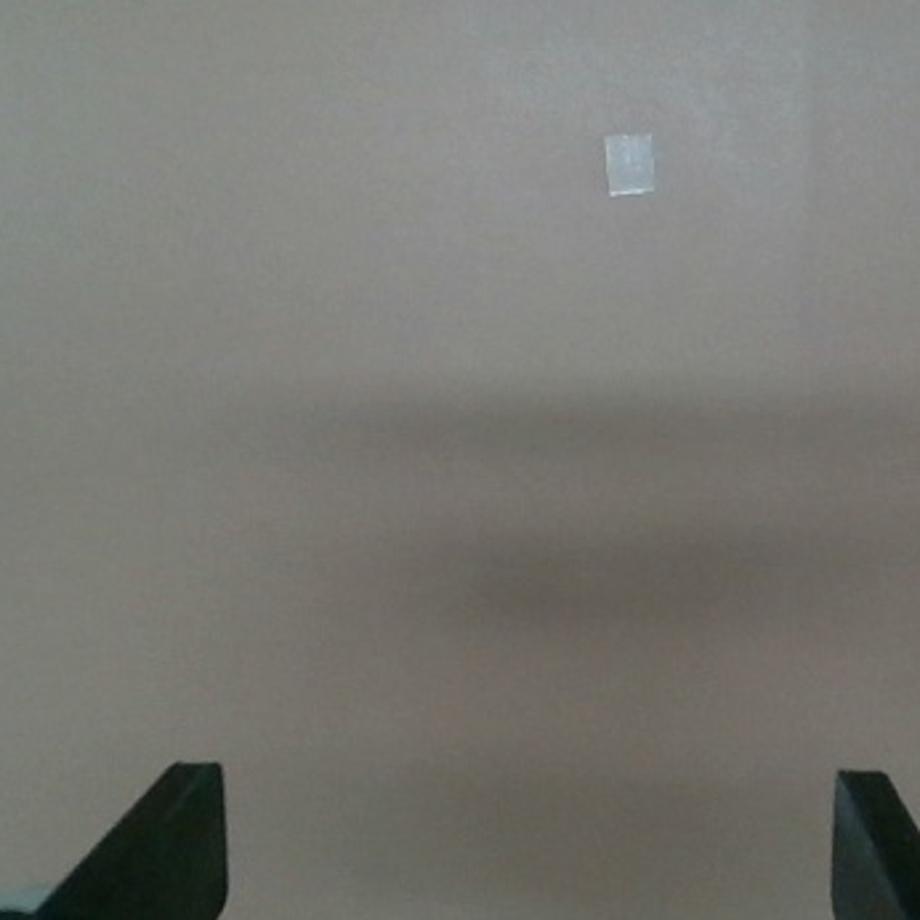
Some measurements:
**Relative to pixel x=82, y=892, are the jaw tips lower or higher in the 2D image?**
Higher

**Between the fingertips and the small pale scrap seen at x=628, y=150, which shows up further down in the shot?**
The fingertips

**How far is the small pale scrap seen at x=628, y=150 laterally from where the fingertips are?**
Right: 2.5 cm

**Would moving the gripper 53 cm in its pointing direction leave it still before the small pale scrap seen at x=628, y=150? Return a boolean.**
False

